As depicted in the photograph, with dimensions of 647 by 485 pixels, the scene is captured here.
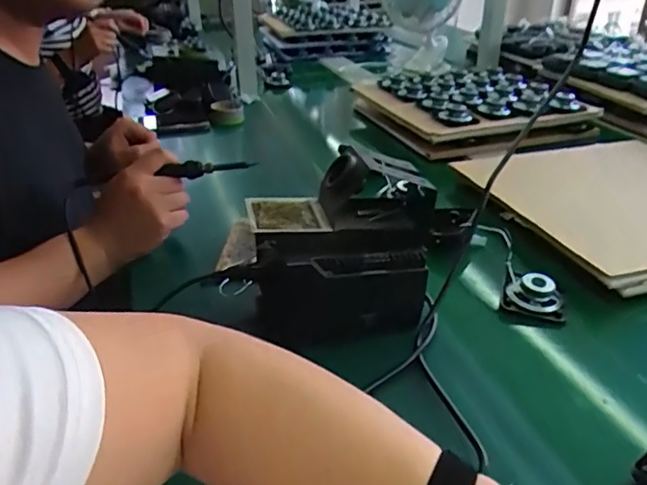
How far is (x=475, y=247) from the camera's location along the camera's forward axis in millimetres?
679

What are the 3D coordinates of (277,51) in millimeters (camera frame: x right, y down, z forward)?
(-132, -549, 1592)

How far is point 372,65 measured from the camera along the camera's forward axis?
1.620m

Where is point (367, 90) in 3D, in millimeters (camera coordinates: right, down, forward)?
(88, -304, 1107)

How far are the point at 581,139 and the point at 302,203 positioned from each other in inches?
26.97

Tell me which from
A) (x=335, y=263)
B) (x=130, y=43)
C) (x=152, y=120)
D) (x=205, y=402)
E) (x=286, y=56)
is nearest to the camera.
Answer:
(x=205, y=402)

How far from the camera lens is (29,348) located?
0.681ft

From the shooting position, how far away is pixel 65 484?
20.3cm

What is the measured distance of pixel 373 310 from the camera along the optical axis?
506mm

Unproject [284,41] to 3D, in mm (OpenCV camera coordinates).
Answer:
(-110, -567, 1562)

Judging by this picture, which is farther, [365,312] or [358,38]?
[358,38]

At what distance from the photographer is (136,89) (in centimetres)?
130.6

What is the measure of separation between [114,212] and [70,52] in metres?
1.069

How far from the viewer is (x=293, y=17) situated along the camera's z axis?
1858 millimetres

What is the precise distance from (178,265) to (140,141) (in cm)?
26.1

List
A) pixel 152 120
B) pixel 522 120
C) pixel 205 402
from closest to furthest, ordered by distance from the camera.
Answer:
pixel 205 402 < pixel 522 120 < pixel 152 120

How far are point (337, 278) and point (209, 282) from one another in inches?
6.35

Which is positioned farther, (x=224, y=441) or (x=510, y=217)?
(x=510, y=217)

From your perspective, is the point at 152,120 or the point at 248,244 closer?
the point at 248,244

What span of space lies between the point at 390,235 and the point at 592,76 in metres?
0.885

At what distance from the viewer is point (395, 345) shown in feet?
1.664

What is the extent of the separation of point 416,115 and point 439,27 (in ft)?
1.559

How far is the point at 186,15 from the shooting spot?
1.952 meters
